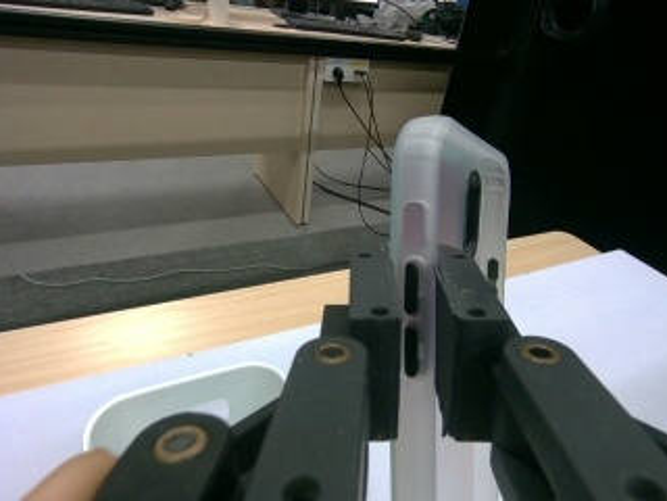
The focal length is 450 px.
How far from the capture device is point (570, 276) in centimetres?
55.2

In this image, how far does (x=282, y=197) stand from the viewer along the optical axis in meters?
2.039

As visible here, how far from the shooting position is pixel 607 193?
115.9cm

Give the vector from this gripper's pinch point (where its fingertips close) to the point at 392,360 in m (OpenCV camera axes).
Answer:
(-0.008, 0.012, -0.031)

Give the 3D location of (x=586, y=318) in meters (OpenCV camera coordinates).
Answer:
(0.285, 0.076, 0.485)

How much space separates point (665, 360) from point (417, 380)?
1.552 ft

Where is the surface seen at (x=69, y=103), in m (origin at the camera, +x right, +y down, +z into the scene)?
(-0.767, -0.430, 1.380)

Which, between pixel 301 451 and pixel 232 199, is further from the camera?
pixel 232 199

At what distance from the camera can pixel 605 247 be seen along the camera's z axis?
3.903 ft

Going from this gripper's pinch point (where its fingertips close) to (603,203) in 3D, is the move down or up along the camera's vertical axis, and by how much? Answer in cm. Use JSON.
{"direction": "up", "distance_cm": 13.5}

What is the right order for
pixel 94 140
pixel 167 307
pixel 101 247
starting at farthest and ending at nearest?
pixel 101 247, pixel 94 140, pixel 167 307

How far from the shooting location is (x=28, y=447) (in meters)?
0.316

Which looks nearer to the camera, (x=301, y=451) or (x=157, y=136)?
(x=301, y=451)

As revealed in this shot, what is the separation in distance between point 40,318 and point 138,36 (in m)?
0.850

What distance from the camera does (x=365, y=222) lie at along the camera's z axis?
6.708 ft

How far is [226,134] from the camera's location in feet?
5.283

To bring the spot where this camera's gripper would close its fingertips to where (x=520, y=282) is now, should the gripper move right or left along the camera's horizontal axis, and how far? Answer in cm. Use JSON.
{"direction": "right", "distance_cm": 20.7}

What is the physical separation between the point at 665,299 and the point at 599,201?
29.69 inches

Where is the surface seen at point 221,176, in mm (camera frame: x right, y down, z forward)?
(-543, -365, 2279)

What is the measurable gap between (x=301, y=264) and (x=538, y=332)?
4.289ft

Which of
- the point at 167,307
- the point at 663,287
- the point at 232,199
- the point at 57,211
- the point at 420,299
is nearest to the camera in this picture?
the point at 420,299

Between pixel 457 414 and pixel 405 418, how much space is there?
2.9cm

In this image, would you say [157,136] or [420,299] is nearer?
[420,299]

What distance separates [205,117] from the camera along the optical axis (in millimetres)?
1550

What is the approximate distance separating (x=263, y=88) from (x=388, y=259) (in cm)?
157.4

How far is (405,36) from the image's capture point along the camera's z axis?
5.652 feet

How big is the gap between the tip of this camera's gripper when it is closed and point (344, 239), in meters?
1.796
